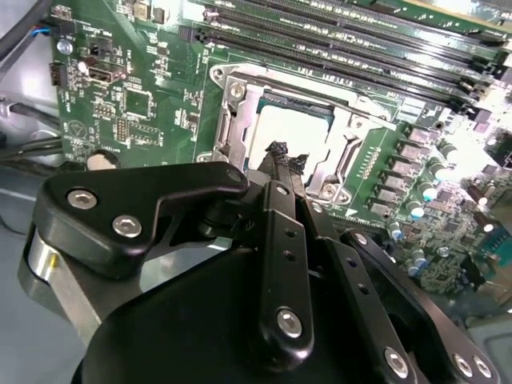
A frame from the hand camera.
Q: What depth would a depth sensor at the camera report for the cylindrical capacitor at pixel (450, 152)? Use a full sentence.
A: The distance from the camera to the cylindrical capacitor at pixel (450, 152) comes out to 6.9 in.
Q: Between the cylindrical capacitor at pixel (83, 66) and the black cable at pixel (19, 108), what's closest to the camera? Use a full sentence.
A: Of the cylindrical capacitor at pixel (83, 66) and the black cable at pixel (19, 108), the lower depth value goes to the cylindrical capacitor.
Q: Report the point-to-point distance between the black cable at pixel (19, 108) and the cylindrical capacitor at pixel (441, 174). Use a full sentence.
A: The 3D distance between the black cable at pixel (19, 108) and the cylindrical capacitor at pixel (441, 174) comes to 10.9 in.
